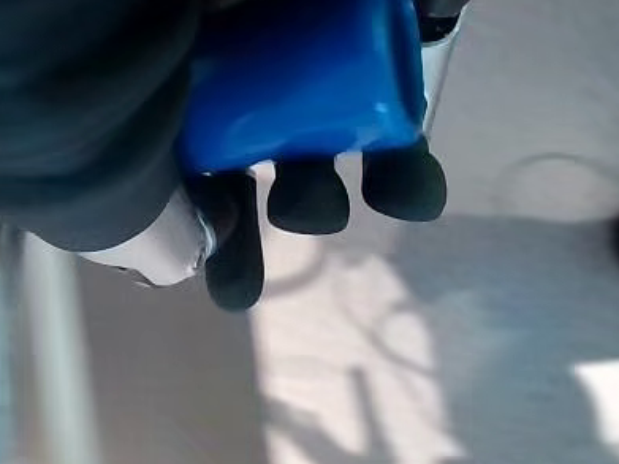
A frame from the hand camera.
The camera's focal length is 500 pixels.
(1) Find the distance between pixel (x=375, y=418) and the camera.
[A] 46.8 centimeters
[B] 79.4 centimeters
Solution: A
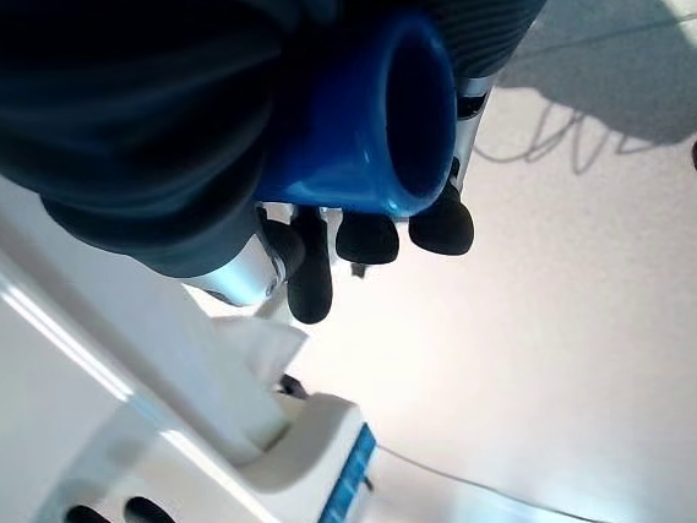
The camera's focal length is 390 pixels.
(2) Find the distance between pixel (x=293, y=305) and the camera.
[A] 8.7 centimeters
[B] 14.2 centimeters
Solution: B
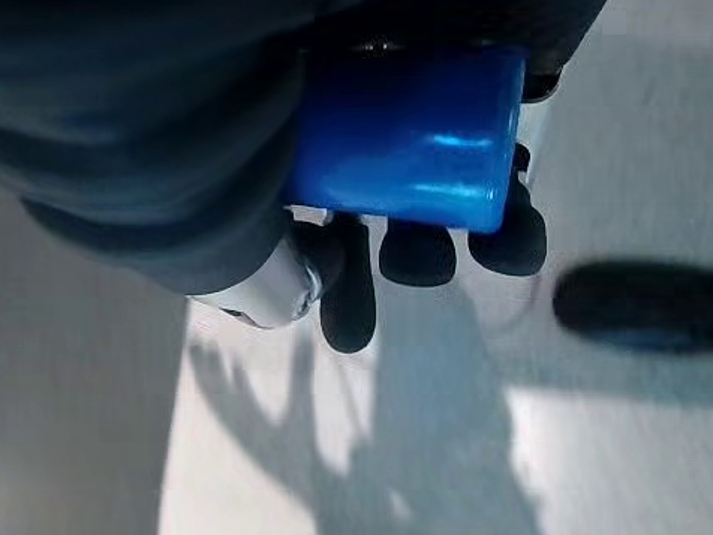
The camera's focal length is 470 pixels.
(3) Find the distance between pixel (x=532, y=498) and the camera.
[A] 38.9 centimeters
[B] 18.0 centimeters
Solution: A
